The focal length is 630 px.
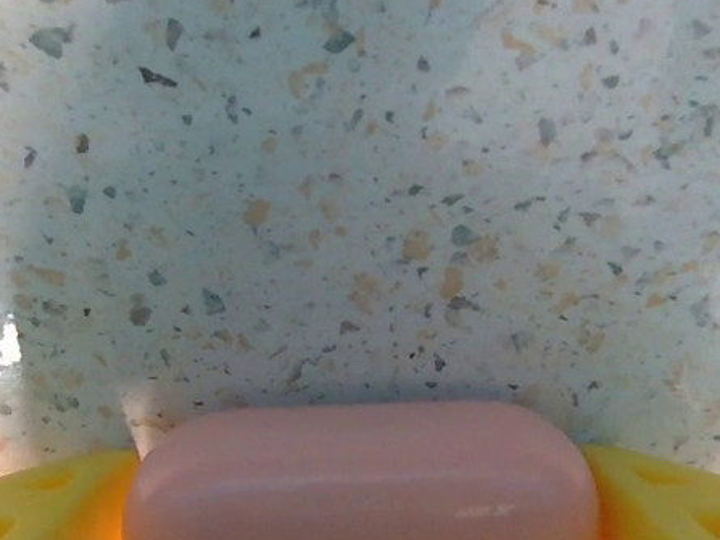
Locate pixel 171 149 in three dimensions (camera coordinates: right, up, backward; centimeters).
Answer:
(-2.2, 1.4, -7.2)

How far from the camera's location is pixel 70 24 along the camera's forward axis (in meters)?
0.066

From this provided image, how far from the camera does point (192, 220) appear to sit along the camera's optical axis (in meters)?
0.076

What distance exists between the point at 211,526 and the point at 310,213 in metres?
0.037

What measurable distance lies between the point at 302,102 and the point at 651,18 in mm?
40

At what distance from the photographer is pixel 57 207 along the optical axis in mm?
75

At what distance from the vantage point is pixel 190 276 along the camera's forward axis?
79mm

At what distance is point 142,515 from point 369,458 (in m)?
0.027

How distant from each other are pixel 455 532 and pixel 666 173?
4.9cm

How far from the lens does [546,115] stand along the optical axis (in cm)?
7.3

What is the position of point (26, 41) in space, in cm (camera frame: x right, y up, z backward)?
(-3.7, 2.5, -6.7)

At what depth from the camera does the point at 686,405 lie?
3.58 inches

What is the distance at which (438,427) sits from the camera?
0.254ft

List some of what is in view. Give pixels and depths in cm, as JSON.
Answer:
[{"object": "coral case", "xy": [361, 510], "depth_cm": 7.1}]

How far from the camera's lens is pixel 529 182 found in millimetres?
76
